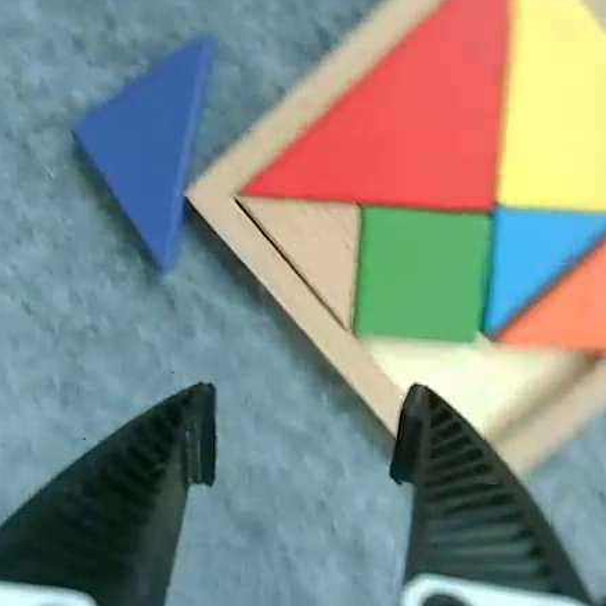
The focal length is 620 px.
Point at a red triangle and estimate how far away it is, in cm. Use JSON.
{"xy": [421, 118], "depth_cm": 16.8}
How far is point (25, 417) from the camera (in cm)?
19.2
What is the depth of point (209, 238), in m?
0.18
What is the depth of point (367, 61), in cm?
16.6
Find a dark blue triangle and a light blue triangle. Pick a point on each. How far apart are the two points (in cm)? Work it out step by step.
Dark blue triangle: at (150, 140), depth: about 17.1 cm
Light blue triangle: at (537, 251), depth: about 17.1 cm
Difference in the image plane: about 11.0 cm
Depth difference = 17.1 - 17.1 = 0.0 cm
Total distance = sqrt(difference in the image plane^2 + depth difference^2) = sqrt(11.0^2 + 0.0^2) = 11.0 cm
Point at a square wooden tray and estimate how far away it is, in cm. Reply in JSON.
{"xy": [280, 278], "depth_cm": 17.7}
